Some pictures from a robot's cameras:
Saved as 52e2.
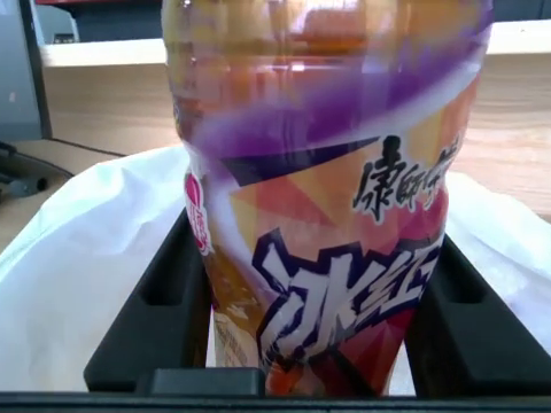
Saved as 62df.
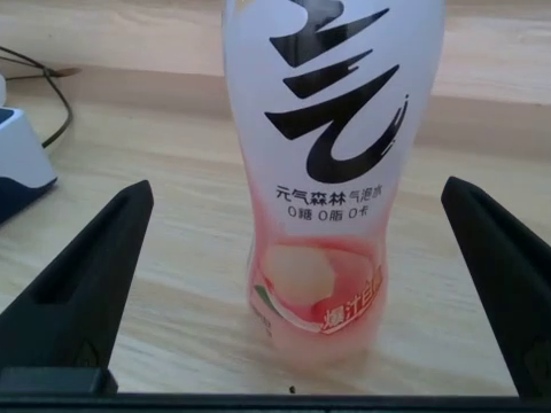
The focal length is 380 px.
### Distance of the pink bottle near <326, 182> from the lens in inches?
4.6

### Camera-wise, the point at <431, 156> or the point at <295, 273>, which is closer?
point at <295, 273>

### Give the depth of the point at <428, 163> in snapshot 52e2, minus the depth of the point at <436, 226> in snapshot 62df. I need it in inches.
-8.3

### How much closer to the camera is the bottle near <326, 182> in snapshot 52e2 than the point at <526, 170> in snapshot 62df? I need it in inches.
10.4

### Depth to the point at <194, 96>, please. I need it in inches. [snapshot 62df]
19.5

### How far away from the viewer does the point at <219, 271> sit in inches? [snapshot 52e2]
3.1

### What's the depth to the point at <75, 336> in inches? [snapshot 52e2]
4.9

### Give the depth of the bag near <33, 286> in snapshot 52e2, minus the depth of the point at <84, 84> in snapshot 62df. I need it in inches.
-17.9

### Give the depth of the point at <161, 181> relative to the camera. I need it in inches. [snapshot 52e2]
5.8

